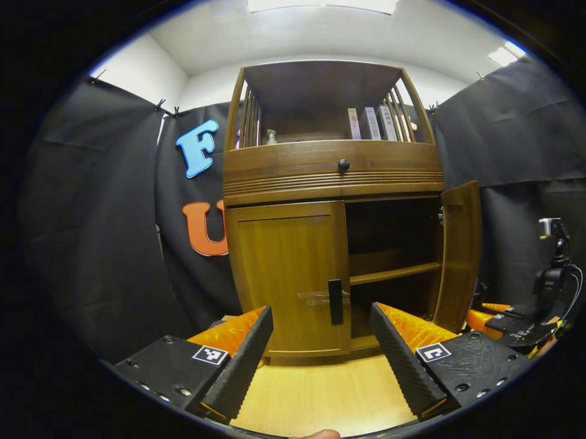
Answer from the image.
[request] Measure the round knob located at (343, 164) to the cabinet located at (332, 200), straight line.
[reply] ~9 cm
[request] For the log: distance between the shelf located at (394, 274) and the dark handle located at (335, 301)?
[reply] The distance is about 15 cm.
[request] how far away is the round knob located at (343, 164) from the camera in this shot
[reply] About 38 cm.
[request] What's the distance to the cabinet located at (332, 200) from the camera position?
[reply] Around 40 cm.
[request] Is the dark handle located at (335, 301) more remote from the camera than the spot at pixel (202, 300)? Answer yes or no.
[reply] No
